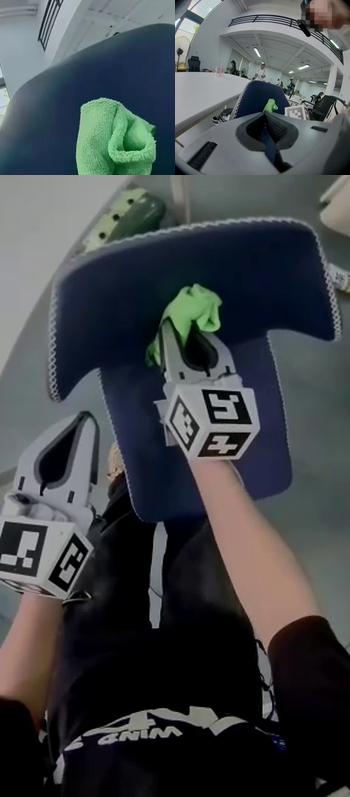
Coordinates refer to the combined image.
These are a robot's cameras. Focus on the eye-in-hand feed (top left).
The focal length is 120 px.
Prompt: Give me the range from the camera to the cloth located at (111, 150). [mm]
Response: 73

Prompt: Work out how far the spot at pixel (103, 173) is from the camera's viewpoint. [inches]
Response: 2.8

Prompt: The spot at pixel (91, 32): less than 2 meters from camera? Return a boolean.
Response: false

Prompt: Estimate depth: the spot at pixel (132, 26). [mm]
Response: 3237

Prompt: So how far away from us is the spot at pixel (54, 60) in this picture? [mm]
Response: 3028

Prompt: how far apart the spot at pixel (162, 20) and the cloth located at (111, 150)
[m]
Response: 4.482

